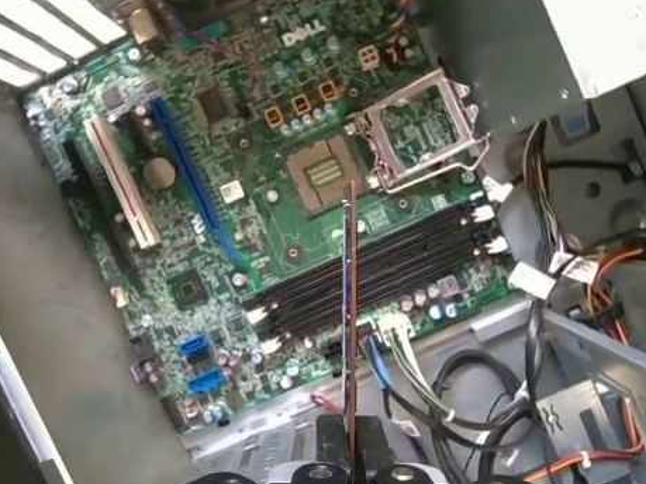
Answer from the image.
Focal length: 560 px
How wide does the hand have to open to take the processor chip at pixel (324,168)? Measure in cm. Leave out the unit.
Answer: 3.9
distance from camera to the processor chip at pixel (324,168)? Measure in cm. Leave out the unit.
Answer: 34.7
